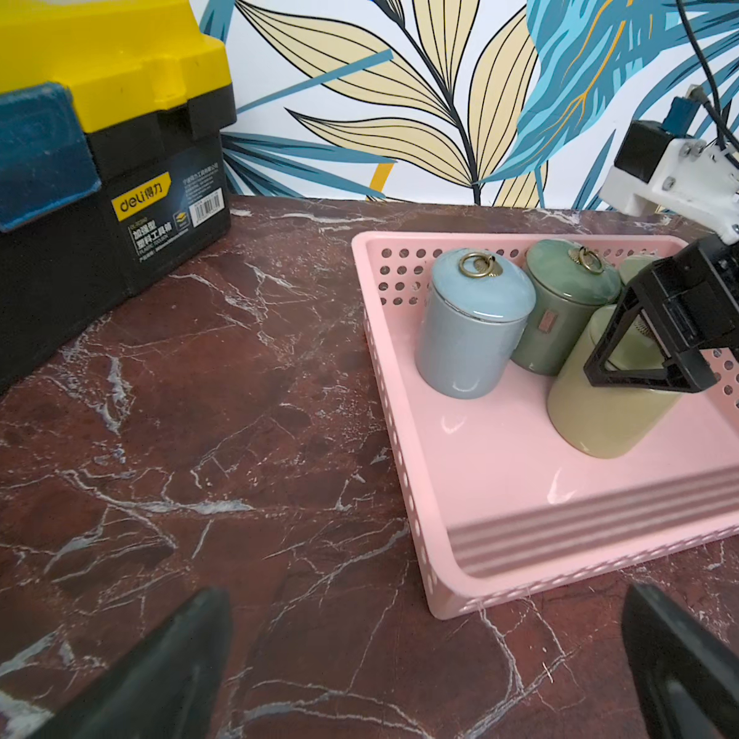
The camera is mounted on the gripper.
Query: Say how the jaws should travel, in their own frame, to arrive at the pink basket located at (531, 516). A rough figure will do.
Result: It's 74 millimetres to the right, 128 millimetres down and 150 millimetres forward in the gripper's frame.
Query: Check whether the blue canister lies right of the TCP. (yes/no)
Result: Yes
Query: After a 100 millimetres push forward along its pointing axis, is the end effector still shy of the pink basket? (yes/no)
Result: Yes
